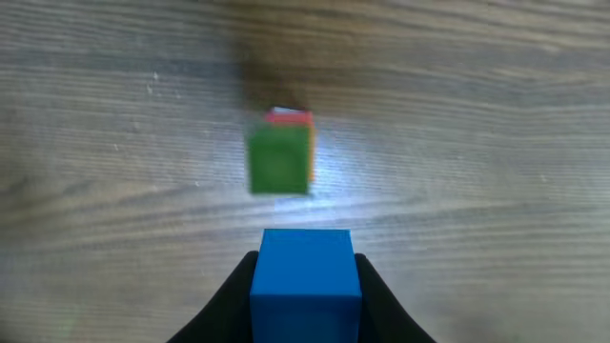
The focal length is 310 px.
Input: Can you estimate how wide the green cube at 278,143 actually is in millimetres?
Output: 22 millimetres.
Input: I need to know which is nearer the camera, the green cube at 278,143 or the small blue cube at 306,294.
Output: The small blue cube.
